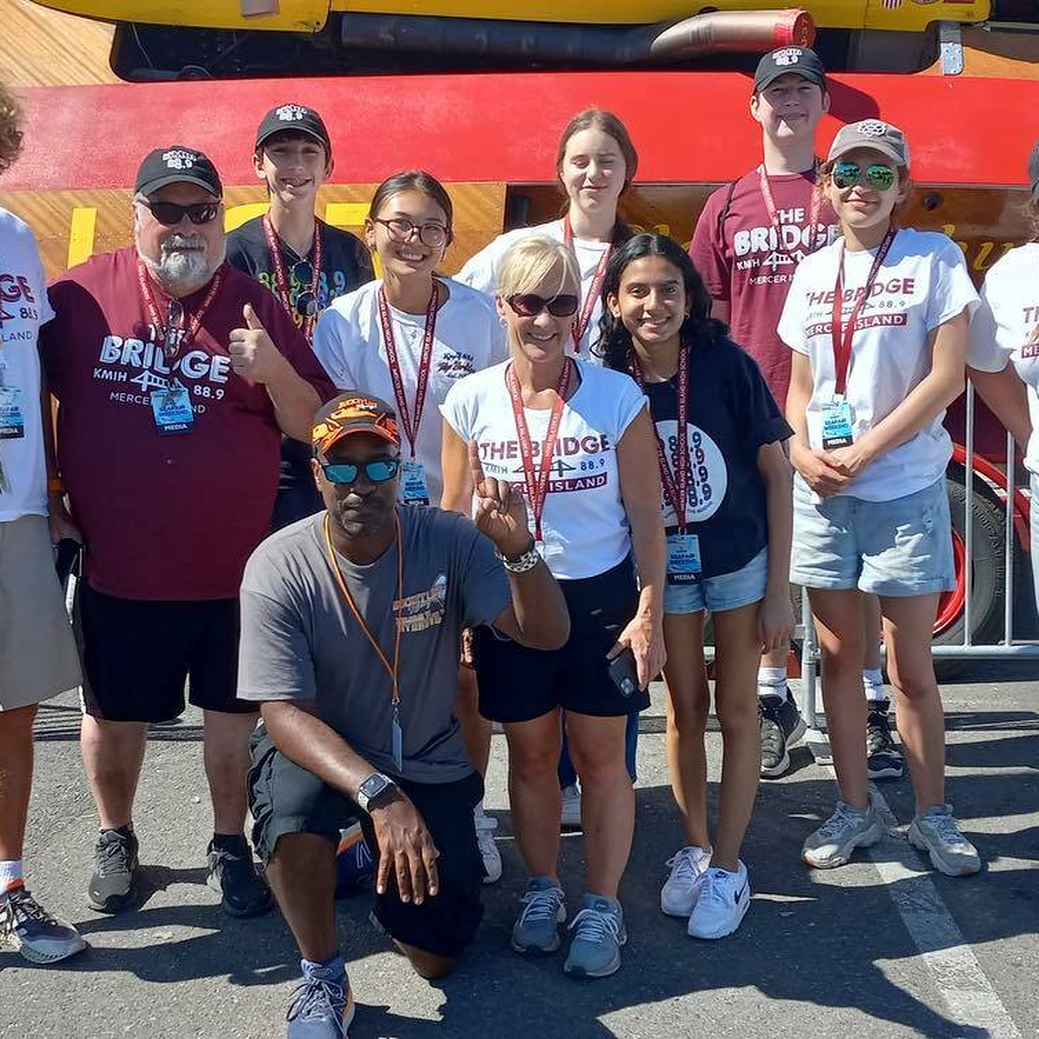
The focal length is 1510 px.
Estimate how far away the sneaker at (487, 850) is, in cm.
391.2
